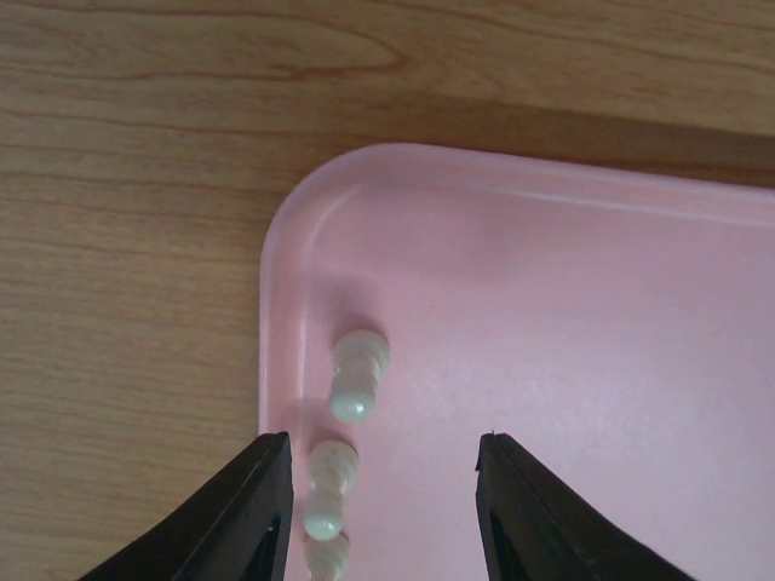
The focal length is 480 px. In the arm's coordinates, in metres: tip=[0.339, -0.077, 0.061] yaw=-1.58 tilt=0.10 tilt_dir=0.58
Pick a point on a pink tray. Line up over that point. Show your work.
Pink tray: at (583, 311)
Spot straight below the gripper: (394, 361)
Gap right in the picture ≈ 0.051 m
Gap up in the picture ≈ 0.015 m
Picture right, in the arm's axes = (cos(yaw), sin(yaw)) = (cos(-1.58), sin(-1.58)) = (-0.009, -1.000)
Picture up, in the arm's axes = (-sin(yaw), cos(yaw)) = (1.000, -0.009)
Move = gap right × picture right + gap up × picture up = 0.051 × (-0.009, -1.000) + 0.015 × (1.000, -0.009) = (0.015, -0.051) m
Target = tip + move = (0.339, -0.077) + (0.015, -0.051) = (0.354, -0.128) m
Distance to move = √(0.015² + (-0.051)²) = 0.053 m
Already lined up (within 0.02 m)? 0.053 ≥ 0.02, so no
